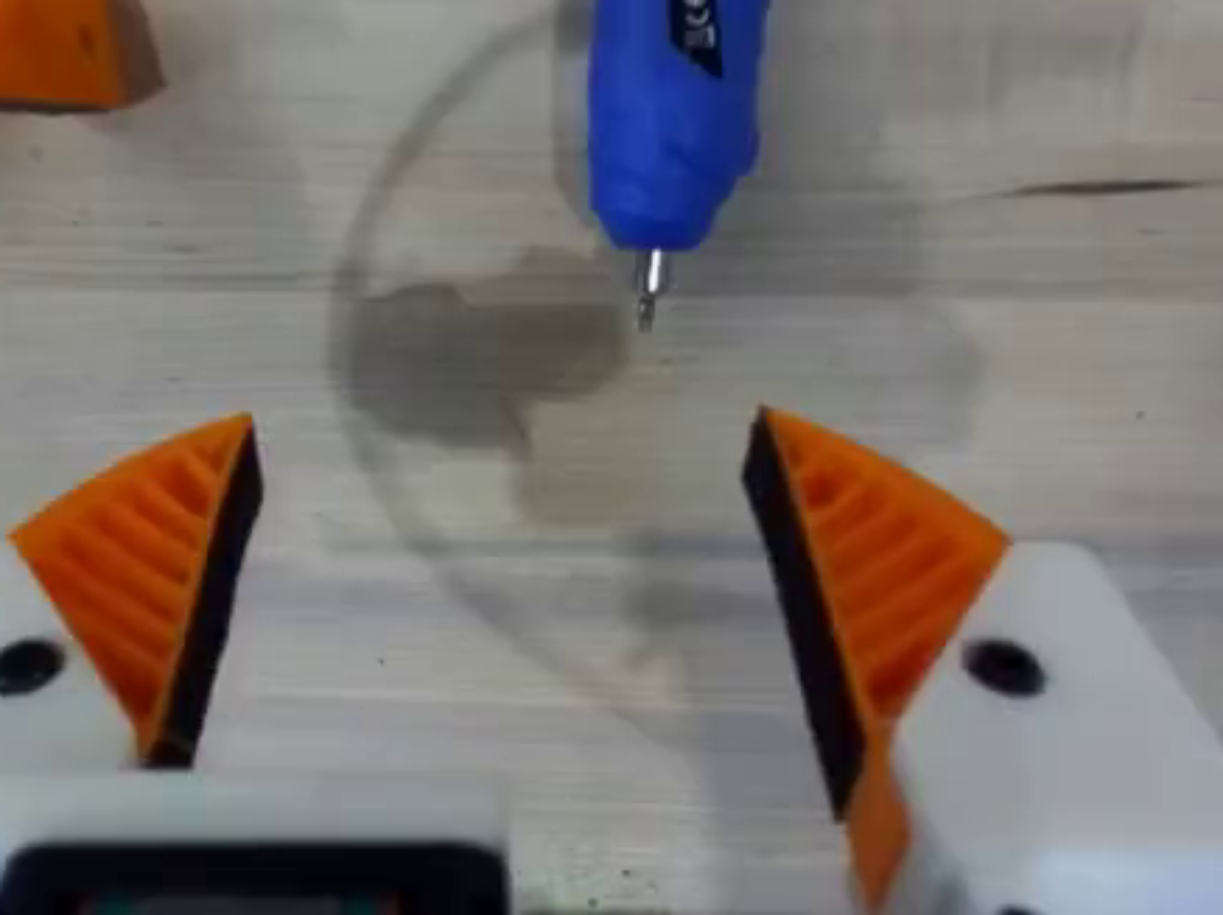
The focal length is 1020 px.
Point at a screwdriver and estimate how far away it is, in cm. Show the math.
Position in the image: (681, 62)
Edges: (587, 104), (757, 119)
Apparent size = √((757 - 587)² + (119 - 104)²) = 171 px
True size ≈ 4.6 cm
Depth = focal length · true size / apparent size = 1020 · 4.6 / 171 = 27.4 cm
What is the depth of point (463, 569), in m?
0.35
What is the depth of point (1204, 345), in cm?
31.5
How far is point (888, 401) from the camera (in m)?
0.33
